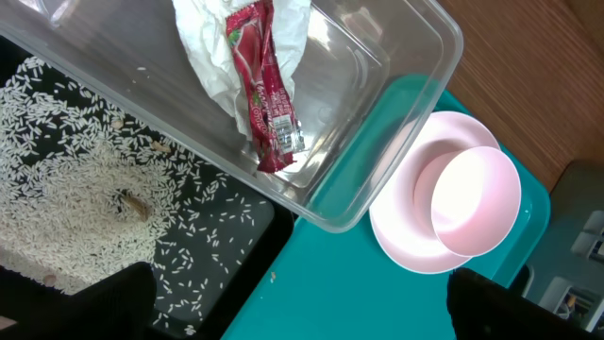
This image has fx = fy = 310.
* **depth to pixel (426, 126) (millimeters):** 335
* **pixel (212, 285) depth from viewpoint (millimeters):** 306
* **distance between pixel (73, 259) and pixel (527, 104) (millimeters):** 537
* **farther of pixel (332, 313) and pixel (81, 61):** pixel (332, 313)
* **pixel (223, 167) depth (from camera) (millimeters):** 207
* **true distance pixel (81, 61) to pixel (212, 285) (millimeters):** 230
